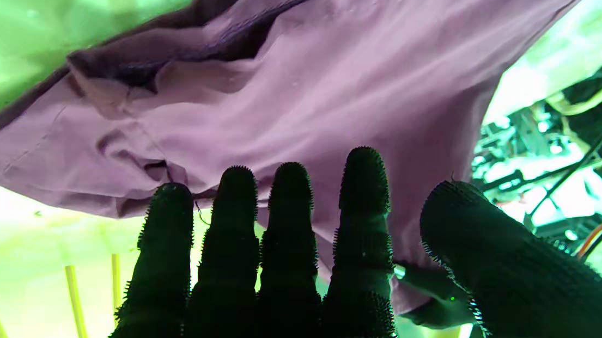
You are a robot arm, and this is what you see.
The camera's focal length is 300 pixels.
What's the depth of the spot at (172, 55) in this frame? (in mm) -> About 104 mm.
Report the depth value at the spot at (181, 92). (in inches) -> About 4.6 in.
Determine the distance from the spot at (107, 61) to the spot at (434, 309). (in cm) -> About 39.1 cm.
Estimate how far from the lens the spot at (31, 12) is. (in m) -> About 0.075 m.
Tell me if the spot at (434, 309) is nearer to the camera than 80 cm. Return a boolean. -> True
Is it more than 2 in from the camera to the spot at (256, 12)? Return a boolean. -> True
